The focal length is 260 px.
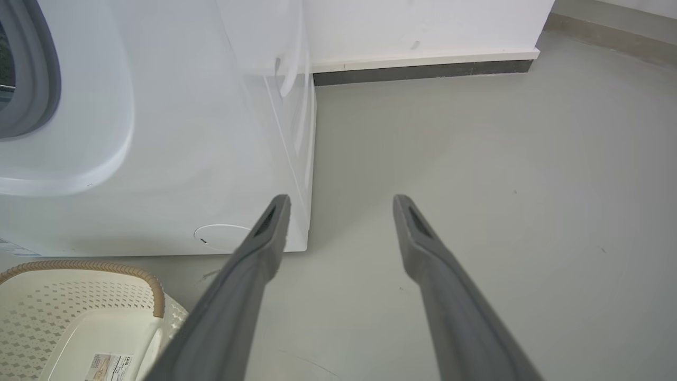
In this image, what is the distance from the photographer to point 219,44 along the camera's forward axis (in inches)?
7.26

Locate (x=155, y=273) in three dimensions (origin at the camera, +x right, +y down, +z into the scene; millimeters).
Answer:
(-344, 163, 486)

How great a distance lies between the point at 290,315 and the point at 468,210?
393mm

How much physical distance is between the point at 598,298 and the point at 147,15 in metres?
0.669

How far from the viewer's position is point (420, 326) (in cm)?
40.4

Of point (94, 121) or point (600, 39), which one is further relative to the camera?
point (600, 39)

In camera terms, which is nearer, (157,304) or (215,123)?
(215,123)

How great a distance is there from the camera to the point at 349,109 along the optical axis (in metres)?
0.772

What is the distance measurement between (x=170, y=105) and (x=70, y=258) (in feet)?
1.705

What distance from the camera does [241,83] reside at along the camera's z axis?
0.692 ft

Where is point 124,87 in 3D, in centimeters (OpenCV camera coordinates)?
(-18.9, -8.8, 22.6)

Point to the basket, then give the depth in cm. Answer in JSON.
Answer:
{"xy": [80, 286], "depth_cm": 38.8}

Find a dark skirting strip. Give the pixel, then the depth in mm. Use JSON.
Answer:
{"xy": [423, 72], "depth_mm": 818}

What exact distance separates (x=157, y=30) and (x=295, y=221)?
277 mm

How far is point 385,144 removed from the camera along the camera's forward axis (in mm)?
667

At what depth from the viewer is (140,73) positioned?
0.199 m

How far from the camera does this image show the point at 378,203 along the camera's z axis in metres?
0.558

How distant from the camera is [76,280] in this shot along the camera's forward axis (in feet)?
1.221

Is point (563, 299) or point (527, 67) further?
point (527, 67)
